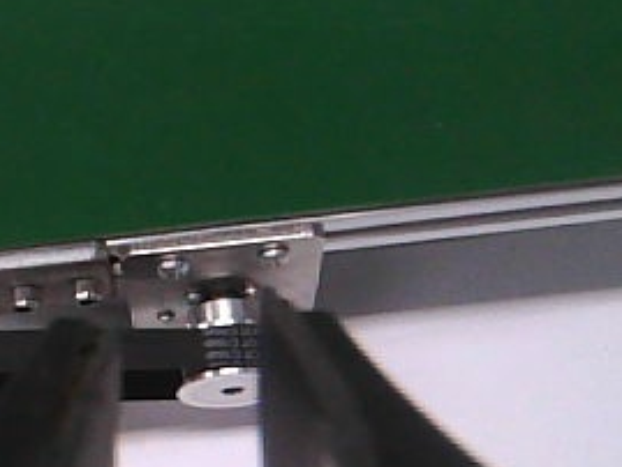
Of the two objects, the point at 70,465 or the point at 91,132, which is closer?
the point at 70,465

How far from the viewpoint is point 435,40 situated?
29.2cm

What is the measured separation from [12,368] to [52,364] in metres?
0.166

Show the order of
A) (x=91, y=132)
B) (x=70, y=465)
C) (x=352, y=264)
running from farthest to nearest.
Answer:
(x=352, y=264), (x=91, y=132), (x=70, y=465)

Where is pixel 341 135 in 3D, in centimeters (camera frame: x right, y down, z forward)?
(0.7, -2.4, 28.1)

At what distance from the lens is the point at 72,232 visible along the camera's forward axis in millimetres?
267

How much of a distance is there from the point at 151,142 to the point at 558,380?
0.137 meters

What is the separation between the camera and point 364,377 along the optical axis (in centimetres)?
10.7

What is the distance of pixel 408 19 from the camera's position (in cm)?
29.5

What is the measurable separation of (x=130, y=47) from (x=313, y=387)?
0.201 meters

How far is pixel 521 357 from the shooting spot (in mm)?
336

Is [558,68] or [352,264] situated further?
[352,264]

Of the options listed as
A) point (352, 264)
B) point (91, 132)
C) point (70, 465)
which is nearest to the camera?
point (70, 465)

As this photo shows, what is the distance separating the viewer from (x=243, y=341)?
285mm

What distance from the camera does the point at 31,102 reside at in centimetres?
28.1

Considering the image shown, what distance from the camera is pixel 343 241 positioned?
0.283 meters

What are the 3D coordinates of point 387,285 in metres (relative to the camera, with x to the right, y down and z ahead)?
(0.021, 0.014, 0.328)

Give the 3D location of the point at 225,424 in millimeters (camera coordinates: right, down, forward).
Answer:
(-24, 53, 322)

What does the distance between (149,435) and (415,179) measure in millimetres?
108

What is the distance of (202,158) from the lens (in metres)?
0.277

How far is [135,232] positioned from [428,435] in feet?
0.593

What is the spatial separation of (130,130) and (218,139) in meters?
0.022

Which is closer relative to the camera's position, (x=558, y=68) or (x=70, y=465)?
(x=70, y=465)
